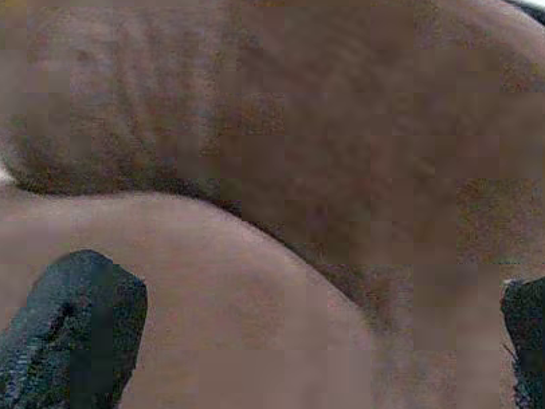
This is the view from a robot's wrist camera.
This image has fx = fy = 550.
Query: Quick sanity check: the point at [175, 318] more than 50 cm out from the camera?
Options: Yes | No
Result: Yes
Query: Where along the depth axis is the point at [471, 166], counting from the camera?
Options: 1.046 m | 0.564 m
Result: 0.564 m
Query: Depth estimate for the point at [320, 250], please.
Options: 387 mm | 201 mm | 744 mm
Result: 744 mm
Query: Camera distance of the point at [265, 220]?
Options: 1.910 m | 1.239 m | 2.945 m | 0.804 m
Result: 0.804 m
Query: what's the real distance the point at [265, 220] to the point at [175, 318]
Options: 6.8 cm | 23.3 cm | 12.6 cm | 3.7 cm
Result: 23.3 cm
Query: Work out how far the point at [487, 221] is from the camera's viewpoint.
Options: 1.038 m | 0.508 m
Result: 0.508 m
